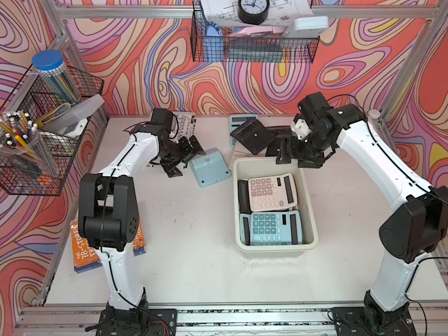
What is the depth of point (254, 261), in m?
0.855
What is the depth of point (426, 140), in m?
1.002
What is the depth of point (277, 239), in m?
0.827
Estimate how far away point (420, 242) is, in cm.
50.2
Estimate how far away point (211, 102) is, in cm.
121.6
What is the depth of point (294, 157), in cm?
73.6
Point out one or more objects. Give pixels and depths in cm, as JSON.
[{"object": "white box in side basket", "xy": [72, 123], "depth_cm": 73.6}, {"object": "black wire back basket", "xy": [209, 44], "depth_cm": 80.9}, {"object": "white device in basket", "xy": [306, 26], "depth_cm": 71.9}, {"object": "clear cup of pens", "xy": [16, 136], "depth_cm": 57.1}, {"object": "blue lid pencil jar", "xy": [50, 64], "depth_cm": 70.3}, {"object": "black wire side basket", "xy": [30, 146], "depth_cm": 62.5}]
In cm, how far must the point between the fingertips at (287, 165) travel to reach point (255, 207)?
17.1
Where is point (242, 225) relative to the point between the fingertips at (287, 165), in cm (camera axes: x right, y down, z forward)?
-12.8, 18.1, 2.3
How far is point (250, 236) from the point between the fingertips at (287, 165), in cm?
23.1
